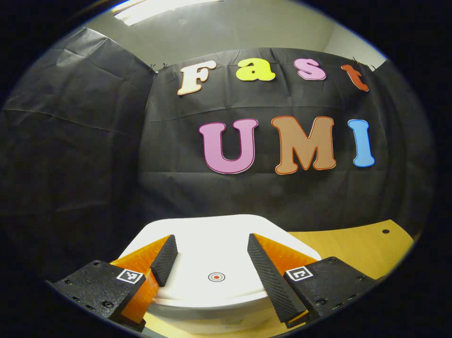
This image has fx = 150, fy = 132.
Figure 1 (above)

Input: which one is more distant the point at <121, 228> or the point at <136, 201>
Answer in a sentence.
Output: Between the point at <121, 228> and the point at <136, 201>, the object deeper in the scene is the point at <136, 201>.
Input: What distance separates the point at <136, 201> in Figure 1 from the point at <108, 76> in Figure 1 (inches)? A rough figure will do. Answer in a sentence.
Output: Going straight from the point at <136, 201> in Figure 1 to the point at <108, 76> in Figure 1 covers 34 inches.
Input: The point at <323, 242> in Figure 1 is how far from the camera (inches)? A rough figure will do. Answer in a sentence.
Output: Along the camera's viewing axis, the point at <323, 242> in Figure 1 is 18 inches out.
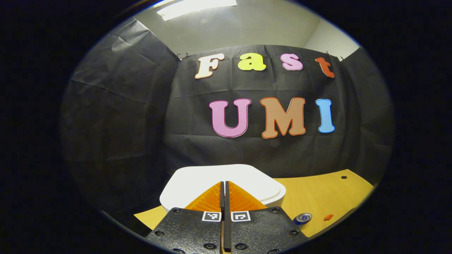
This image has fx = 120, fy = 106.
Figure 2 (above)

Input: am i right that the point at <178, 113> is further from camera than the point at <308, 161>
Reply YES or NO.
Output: YES.
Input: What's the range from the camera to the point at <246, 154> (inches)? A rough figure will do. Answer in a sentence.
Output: From where the picture was taken, the point at <246, 154> is about 30 inches away.
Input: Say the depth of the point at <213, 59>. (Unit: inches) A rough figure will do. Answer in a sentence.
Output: Measured from the camera, the point at <213, 59> is 34 inches away.
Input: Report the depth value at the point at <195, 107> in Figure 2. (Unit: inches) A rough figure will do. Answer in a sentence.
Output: Seen from the camera, the point at <195, 107> in Figure 2 lies at a depth of 34 inches.
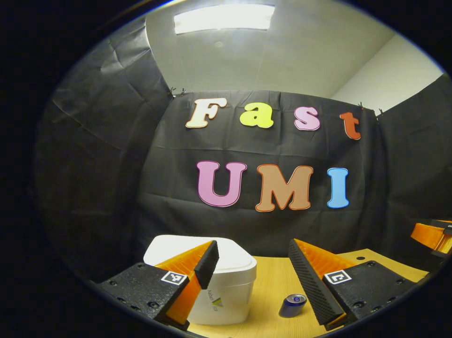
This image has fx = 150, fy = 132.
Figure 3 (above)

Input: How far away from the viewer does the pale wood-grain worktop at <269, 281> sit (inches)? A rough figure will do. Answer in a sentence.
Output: The pale wood-grain worktop at <269, 281> has a depth from the camera of 16 inches.
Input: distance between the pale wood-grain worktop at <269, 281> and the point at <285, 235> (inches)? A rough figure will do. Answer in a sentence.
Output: From the pale wood-grain worktop at <269, 281> to the point at <285, 235> it is 15 inches.
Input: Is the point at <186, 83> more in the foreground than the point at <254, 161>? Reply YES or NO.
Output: NO.
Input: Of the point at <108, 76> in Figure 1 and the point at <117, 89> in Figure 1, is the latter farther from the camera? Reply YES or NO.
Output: YES.
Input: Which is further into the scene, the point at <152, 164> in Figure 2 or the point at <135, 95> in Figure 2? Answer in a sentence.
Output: Seen from the camera, of the point at <152, 164> in Figure 2 and the point at <135, 95> in Figure 2 the further one is the point at <152, 164> in Figure 2.
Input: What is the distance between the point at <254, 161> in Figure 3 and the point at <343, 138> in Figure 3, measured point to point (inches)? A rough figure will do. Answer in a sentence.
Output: The estimated distance from the point at <343, 138> in Figure 3 to the point at <254, 161> in Figure 3 is 24 inches.
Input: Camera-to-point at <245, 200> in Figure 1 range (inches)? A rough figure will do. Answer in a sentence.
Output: The point at <245, 200> in Figure 1 lies at roughly 29 inches from the camera.
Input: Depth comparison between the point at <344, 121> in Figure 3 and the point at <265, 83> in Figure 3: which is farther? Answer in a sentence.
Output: As for the point at <344, 121> in Figure 3 and the point at <265, 83> in Figure 3, the farther away is the point at <265, 83> in Figure 3.
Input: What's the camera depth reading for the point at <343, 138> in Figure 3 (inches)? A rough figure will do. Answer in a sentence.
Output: The z-distance from the camera to the point at <343, 138> in Figure 3 is 29 inches.
